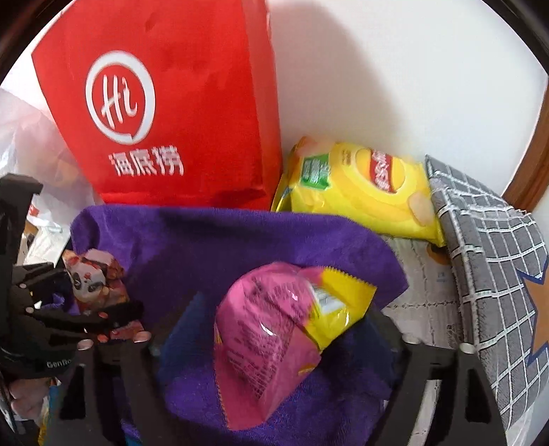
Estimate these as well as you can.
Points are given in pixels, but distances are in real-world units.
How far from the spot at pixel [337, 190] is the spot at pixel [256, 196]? 7.4 cm
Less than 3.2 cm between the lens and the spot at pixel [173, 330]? nope
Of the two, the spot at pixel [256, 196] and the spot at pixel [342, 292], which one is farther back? the spot at pixel [256, 196]
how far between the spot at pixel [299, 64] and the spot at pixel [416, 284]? 25.7 cm
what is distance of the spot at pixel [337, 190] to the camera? 19.1 cm
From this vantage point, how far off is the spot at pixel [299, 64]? 19.3 cm
